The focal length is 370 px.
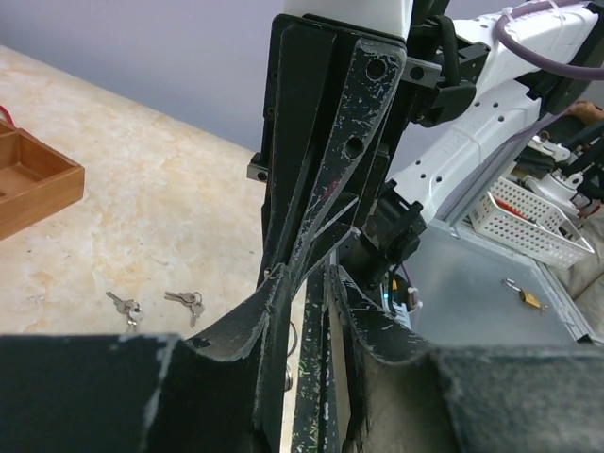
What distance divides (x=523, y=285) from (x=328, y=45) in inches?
31.19

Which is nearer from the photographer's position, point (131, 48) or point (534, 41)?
point (534, 41)

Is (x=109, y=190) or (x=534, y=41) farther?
(x=109, y=190)

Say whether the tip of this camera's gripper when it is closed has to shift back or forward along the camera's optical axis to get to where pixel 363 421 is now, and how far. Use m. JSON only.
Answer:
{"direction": "back", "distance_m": 0.091}

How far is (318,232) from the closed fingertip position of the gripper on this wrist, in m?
0.029

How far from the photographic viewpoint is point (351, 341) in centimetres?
7.6

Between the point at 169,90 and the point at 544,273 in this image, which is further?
the point at 544,273

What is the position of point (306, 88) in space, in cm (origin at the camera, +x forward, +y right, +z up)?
(15.6, 0.0, 5.9)

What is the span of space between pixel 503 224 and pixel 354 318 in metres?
0.876

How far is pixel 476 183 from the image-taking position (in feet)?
2.589

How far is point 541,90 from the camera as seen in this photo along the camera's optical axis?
415 millimetres

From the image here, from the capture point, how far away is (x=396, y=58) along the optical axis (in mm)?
146

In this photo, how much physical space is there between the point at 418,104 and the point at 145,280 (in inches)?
12.95

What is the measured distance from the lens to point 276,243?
0.523ft

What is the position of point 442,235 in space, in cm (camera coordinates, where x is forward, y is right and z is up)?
(79.1, 29.1, -1.8)

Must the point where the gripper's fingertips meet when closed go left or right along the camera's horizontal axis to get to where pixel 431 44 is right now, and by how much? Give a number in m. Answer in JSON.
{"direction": "right", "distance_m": 0.085}

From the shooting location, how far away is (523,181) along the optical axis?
130.5cm

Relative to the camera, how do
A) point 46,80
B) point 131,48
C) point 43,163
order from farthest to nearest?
point 131,48 > point 46,80 > point 43,163

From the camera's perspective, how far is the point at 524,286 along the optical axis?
771mm

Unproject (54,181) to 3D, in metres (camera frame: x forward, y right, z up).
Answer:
(0.394, -0.273, 0.049)

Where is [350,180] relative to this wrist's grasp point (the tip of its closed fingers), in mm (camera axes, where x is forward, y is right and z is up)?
(40, 21, 43)

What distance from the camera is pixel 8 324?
31.5cm

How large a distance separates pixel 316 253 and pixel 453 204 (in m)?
0.718

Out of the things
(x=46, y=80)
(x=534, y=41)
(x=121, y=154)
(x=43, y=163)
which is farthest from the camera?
(x=46, y=80)

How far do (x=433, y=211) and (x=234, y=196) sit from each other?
0.304 metres

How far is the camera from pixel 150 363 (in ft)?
0.107

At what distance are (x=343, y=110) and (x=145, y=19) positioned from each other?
657 mm
